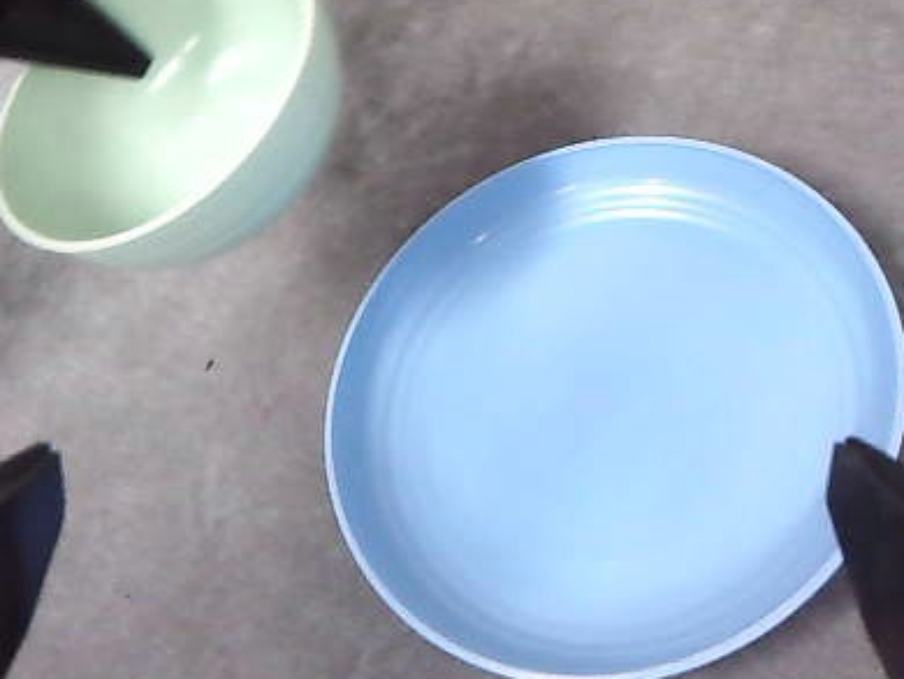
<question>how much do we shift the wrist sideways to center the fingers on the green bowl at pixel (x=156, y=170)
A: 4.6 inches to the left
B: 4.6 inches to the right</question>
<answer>A</answer>
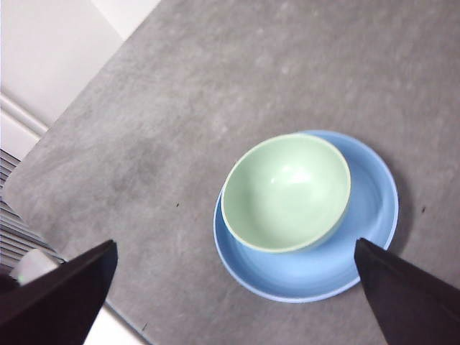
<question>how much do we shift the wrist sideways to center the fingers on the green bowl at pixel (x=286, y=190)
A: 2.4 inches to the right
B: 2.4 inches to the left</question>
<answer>A</answer>
